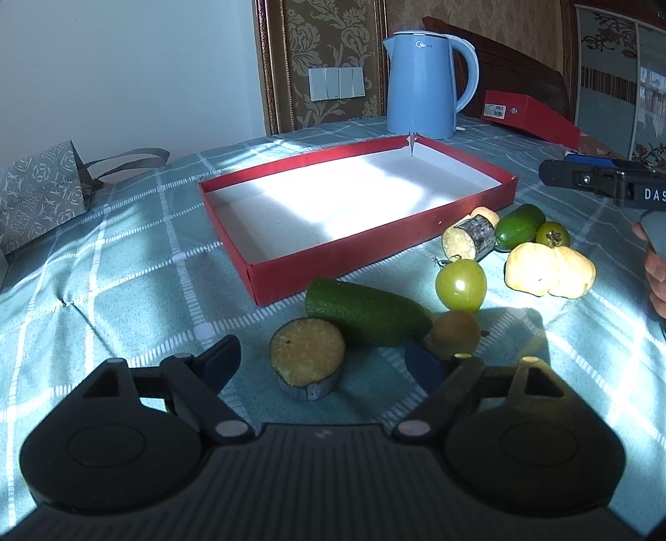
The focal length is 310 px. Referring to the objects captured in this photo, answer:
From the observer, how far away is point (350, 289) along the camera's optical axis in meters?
0.17

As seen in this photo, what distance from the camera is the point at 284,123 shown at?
2.315 feet

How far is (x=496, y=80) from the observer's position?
3.412 ft

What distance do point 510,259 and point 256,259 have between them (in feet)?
0.65

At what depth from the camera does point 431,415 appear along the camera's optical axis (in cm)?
6.3

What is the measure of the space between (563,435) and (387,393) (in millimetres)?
108

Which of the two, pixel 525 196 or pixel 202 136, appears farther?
pixel 202 136

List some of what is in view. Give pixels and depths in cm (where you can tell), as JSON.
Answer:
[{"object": "empty red tray", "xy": [465, 210]}, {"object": "grey paper bag", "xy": [37, 195]}, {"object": "small green cucumber", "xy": [520, 226], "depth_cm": 22.6}, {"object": "small brown fruit", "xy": [456, 333], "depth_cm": 14.7}, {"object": "small tomato", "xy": [552, 236], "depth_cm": 21.5}, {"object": "green tomato", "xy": [461, 285], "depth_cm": 17.7}]

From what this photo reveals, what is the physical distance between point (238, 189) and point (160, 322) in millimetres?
194

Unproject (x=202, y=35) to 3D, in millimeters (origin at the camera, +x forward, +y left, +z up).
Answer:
(530, 277, 524)

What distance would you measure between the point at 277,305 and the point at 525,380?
0.531 ft

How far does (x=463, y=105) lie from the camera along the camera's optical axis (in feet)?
1.84

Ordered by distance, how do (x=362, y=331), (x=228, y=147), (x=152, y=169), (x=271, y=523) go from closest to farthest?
1. (x=271, y=523)
2. (x=362, y=331)
3. (x=152, y=169)
4. (x=228, y=147)

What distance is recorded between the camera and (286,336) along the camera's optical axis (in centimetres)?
14.2

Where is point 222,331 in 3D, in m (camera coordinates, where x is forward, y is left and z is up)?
(0.185, 0.064, -0.042)

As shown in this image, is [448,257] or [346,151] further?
[346,151]

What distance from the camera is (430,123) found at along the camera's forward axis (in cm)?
56.0

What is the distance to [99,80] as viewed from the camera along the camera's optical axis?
0.46 metres
